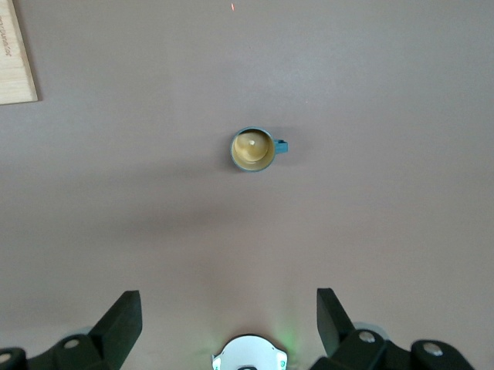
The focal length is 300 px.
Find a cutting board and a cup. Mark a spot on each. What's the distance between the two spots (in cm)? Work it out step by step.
Cutting board: pixel (18, 89), depth ≈ 59.7 cm
Cup: pixel (255, 149), depth ≈ 62.2 cm
Offset in the image plane ≈ 49.4 cm
Depth offset = 62.2 − 59.7 = 2.5 cm
Total distance = √(offset in the image plane² + depth offset²) = √(49.4² + 2.5²) = 49.5 cm
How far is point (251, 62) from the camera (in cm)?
58.7
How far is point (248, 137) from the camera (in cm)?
61.9
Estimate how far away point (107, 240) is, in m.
0.677
